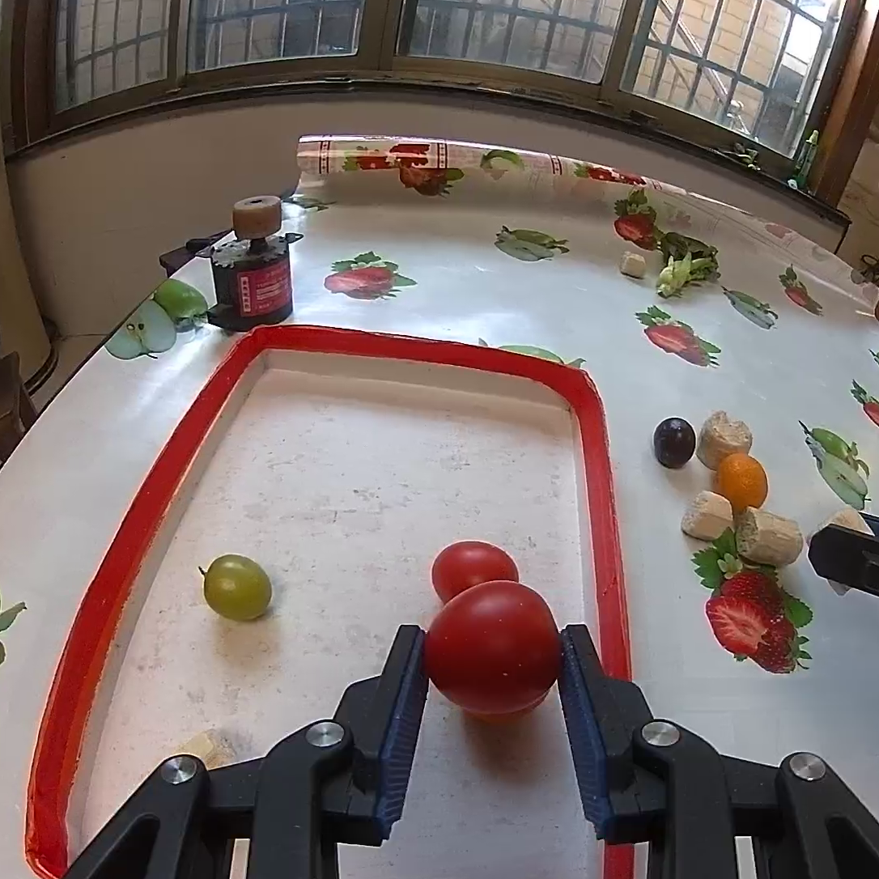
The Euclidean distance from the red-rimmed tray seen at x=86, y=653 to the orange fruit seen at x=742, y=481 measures 13 in.
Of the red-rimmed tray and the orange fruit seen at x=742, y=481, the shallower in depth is the red-rimmed tray.
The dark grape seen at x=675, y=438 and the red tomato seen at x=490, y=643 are 8 in apart.
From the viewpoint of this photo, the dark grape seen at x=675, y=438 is 11 in away.
